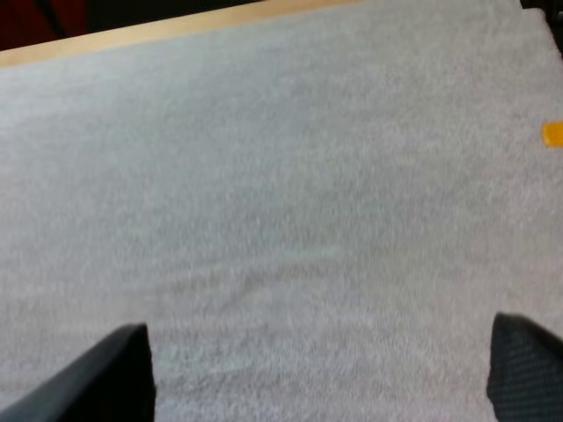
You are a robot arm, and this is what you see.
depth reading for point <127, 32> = 65.5 centimeters.
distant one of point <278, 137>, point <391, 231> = Point <278, 137>.
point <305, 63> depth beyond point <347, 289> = 16.0 centimeters.
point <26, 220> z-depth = 55.0 centimeters.
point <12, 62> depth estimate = 67.3 centimeters.
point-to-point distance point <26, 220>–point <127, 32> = 26.1 centimeters.
